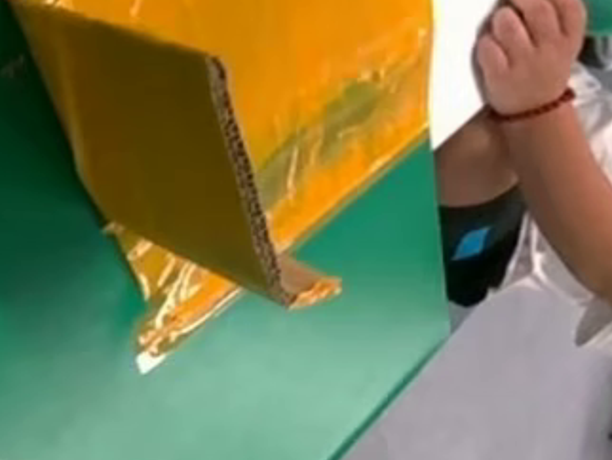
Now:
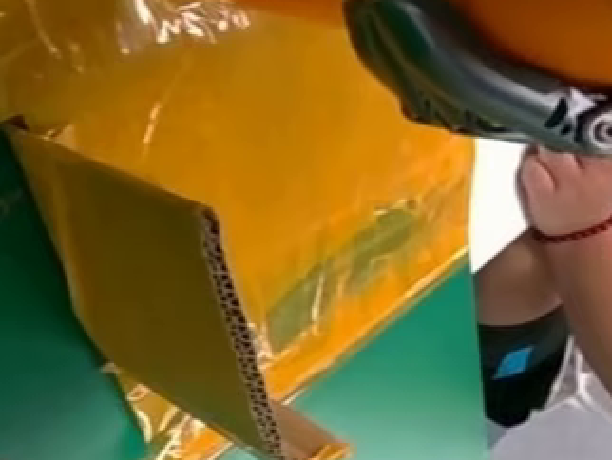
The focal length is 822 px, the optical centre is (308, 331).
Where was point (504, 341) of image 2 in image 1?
[463, 221]
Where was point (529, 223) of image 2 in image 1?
[484, 102]
